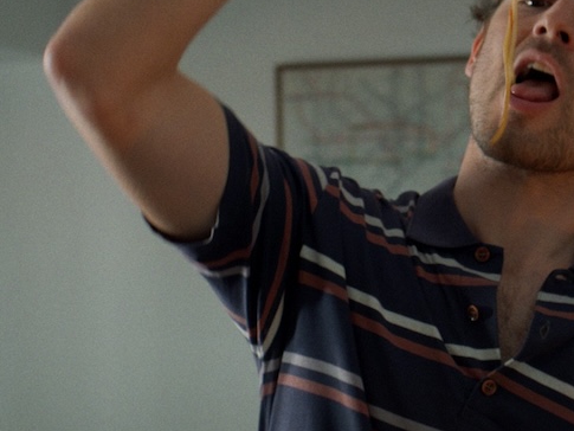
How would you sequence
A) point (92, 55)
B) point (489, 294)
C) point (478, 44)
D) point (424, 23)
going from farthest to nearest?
point (424, 23) → point (478, 44) → point (489, 294) → point (92, 55)

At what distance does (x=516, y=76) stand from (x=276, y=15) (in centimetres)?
381

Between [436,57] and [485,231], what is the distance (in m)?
3.49

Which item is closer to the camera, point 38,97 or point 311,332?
point 311,332

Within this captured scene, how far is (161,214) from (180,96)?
0.11 meters

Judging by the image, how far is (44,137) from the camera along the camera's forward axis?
5565 mm

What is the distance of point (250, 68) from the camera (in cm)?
519

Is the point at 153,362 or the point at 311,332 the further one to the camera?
the point at 153,362

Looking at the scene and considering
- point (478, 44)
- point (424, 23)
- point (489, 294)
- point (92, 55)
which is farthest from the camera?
point (424, 23)

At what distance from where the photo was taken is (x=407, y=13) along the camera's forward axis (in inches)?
194

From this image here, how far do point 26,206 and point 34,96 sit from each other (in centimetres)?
48

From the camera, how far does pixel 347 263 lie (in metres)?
1.34

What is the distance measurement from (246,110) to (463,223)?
381 centimetres

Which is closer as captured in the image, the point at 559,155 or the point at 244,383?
the point at 559,155

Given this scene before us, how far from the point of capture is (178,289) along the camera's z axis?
17.3ft

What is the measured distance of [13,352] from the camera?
5605 millimetres

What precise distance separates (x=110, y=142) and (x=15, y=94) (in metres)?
4.67

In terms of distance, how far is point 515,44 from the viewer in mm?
1419

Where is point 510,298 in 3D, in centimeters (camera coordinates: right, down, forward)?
(24, 9, 136)

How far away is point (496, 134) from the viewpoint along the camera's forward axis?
1.38 metres

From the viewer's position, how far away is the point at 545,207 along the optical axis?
4.71 ft

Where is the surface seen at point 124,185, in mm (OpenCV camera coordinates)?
(-146, -28, 1161)

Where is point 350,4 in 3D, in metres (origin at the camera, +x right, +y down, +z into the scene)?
(0.26, -0.85, 5.03)
